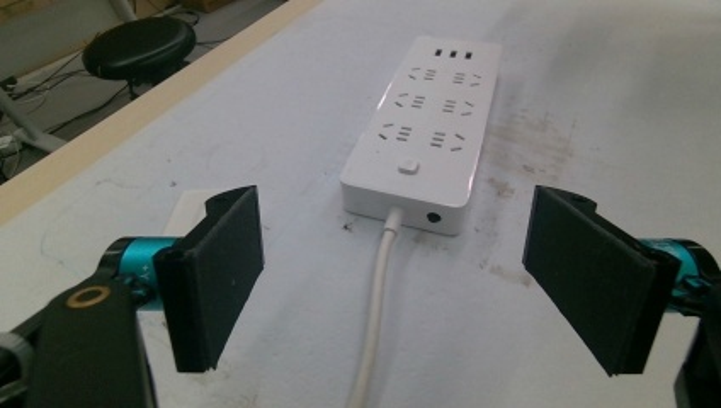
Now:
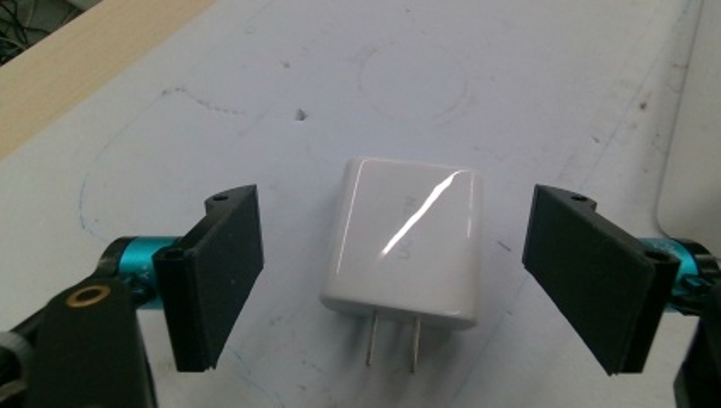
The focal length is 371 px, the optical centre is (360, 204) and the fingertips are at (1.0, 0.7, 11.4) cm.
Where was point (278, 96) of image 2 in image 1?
[162, 176]
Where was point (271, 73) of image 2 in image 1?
[159, 166]
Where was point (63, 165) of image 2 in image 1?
[33, 227]
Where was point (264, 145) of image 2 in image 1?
[150, 201]
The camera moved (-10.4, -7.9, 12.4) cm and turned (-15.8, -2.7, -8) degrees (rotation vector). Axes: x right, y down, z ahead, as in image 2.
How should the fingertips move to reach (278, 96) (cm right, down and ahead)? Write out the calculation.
Same point in image 1: (162, 176)
Lens distortion: small
Corrected for the turn = (162, 176) rotated by (15.8, 2.7, 8) degrees = (184, 42)
Parallax in x = 184 − 278 = -94 px
Pixels from centre = 184 − 360 = -176 px
Depth = (focal length × move right − pixels from centre × move ahead) ÷ parallax = (371 × (-10.4) − (-176) × 12.4) ÷ (-94) = (-3858.4 − (-2182.4)) ÷ (-94) = -1676 ÷ (-94) = 17.8 cm
Right of the camera = (x − centre x) × depth ÷ focal length = (278 − 360) × 17.8 ÷ 371 = -3.9 cm
Down from the camera = (y − centre y) × depth ÷ focal length = (96 − 204) × 17.8 ÷ 371 = -5.2 cm
Offset = (right, down, depth) − fingertips = (-3.9, -5.2, 17.8) − (1.0, 0.7, 11.4) = (-4.9, -5.9, 6.4) cm
Between the fingers? no
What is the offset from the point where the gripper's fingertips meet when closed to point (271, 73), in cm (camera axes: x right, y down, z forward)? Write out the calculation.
Same point in image 1: (159, 166)
Lens distortion: small
Corrected for the turn = (159, 166) rotated by (15.8, 2.7, 8) degrees = (181, 30)
Parallax in x = 181 − 271 = -90 px
Pixels from centre = 181 − 360 = -179 px
Depth = (focal length × move right − pixels from centre × move ahead) ÷ parallax = (371 × (-10.4) − (-179) × 12.4) ÷ (-90) = (-3858.4 − (-2219.6)) ÷ (-90) = -1638.8 ÷ (-90) = 18.2 cm
Right of the camera = (x − centre x) × depth ÷ focal length = (271 − 360) × 18.2 ÷ 371 = -4.4 cm
Down from the camera = (y − centre y) × depth ÷ focal length = (73 − 204) × 18.2 ÷ 371 = -6.4 cm
Offset = (right, down, depth) − fingertips = (-4.4, -6.4, 18.2) − (1.0, 0.7, 11.4) = (-5.4, -7.1, 6.8) cm
Between the fingers? no
